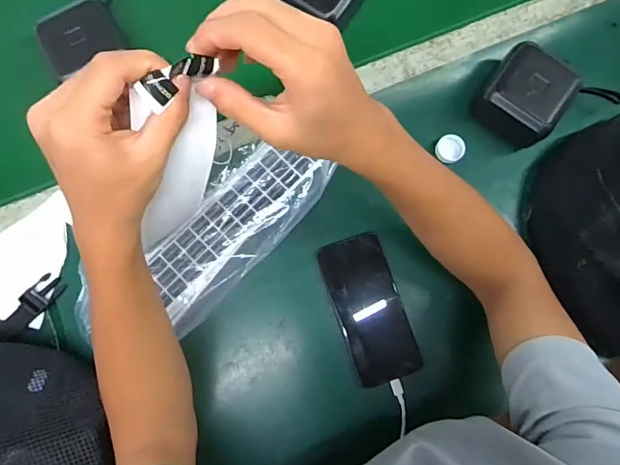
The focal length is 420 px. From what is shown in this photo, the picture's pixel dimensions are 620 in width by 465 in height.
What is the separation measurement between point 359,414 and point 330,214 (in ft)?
0.739

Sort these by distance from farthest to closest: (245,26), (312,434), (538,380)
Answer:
(312,434), (538,380), (245,26)

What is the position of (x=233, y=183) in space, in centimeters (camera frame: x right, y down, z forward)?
(-8.9, -5.7, 48.2)

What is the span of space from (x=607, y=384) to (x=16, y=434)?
0.480m

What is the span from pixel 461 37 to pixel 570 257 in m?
0.297

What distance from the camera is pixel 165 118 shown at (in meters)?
0.258

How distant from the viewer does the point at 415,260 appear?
1.578 ft

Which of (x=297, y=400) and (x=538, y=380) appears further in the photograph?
(x=297, y=400)

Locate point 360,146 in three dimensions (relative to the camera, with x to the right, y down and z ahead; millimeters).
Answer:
(36, -62, 299)

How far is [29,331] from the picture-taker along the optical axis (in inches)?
18.25

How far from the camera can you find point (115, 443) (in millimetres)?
362

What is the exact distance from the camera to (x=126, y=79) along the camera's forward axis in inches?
9.27

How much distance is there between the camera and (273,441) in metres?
0.447

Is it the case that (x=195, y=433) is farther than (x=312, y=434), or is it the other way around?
(x=312, y=434)

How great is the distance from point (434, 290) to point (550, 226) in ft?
0.507

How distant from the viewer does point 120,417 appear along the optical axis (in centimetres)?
35.0

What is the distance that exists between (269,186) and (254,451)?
0.289m

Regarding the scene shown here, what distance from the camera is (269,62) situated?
233 mm

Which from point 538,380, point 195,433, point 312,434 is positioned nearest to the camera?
point 538,380

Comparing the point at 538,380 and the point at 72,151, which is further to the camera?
the point at 538,380

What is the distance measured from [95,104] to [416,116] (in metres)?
0.389

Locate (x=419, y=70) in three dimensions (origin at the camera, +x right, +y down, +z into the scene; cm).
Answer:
(13.6, -20.1, 51.7)

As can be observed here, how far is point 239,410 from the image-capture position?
452 mm
